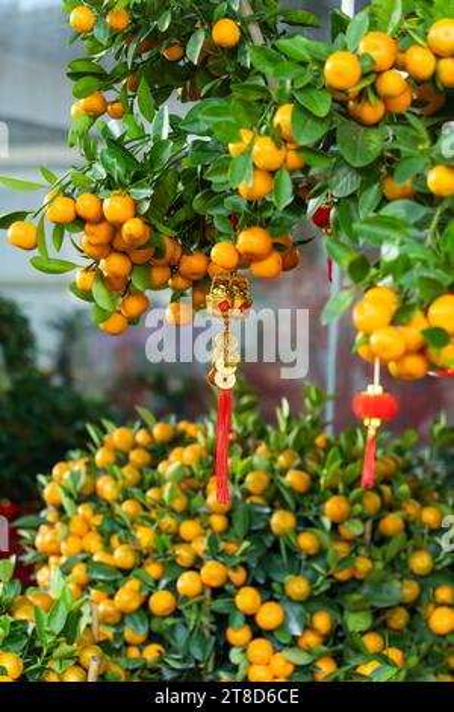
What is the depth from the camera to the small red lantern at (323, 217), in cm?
150.4
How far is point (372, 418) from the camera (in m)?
1.376
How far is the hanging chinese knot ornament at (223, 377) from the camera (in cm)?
150.4
